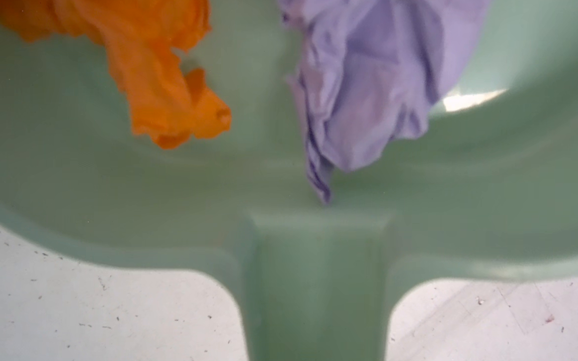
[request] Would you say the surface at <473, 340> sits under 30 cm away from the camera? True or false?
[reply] True.
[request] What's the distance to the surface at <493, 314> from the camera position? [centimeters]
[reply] 17.4 cm or so.
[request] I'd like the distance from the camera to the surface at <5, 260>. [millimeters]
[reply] I'd estimate 186 mm.
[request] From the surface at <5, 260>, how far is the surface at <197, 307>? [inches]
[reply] Best guess: 3.9 in.
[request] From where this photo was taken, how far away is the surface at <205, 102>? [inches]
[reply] 3.0 in, roughly.
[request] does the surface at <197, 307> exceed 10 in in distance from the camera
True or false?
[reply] False.
